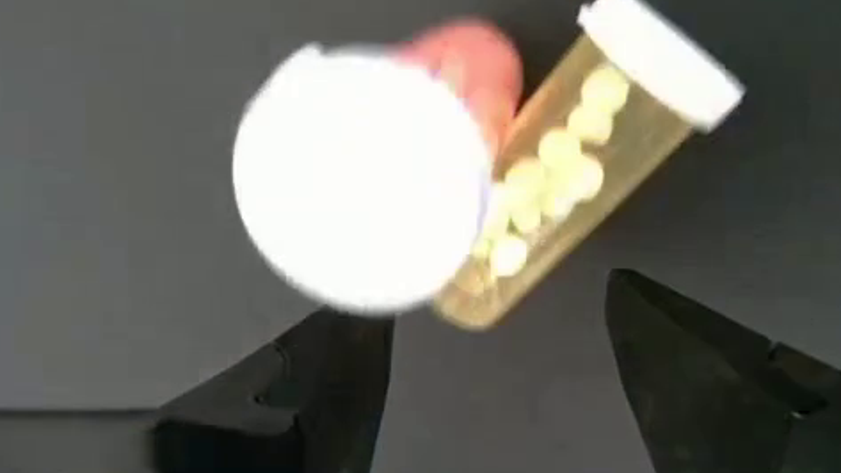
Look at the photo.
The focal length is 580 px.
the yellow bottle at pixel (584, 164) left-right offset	Right by 1.3 centimetres.
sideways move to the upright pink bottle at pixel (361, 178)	Left by 1.9 centimetres.
